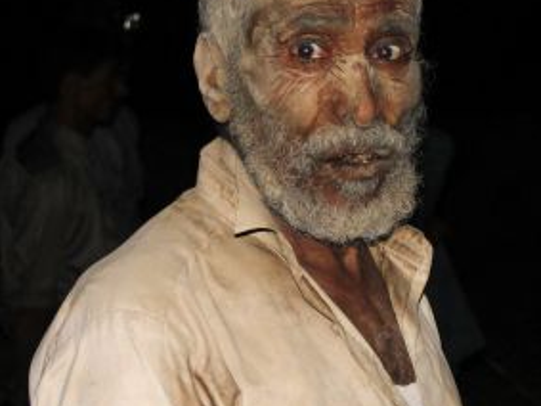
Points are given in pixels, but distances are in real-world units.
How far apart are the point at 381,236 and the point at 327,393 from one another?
264 millimetres

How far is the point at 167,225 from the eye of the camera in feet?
6.16

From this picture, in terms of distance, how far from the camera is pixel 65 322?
5.73 feet

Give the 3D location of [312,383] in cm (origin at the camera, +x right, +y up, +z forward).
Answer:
(4, -17, 180)

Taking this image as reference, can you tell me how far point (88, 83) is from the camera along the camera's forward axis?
5.68 meters

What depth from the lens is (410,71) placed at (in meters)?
1.97

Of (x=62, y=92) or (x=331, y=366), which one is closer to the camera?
(x=331, y=366)

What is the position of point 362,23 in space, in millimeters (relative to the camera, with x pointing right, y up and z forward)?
(93, 182, 1919)

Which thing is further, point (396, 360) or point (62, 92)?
point (62, 92)

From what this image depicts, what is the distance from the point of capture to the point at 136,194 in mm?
6199

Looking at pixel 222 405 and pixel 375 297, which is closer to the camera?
pixel 222 405

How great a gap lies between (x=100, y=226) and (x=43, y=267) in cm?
21

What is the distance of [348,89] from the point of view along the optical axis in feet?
6.35

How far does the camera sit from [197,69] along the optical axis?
2.08 meters

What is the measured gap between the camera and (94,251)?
570 centimetres

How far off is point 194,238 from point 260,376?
0.17 meters

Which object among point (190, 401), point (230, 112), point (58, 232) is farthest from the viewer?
point (58, 232)

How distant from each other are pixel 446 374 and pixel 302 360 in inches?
14.4

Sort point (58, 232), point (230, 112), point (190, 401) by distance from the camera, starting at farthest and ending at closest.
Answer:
point (58, 232) > point (230, 112) > point (190, 401)

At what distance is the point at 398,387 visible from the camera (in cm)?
200

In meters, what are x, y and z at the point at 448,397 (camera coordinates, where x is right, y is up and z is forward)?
(0.20, -0.22, 2.08)

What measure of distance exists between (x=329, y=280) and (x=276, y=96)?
0.24 meters

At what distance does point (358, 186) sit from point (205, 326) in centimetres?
29
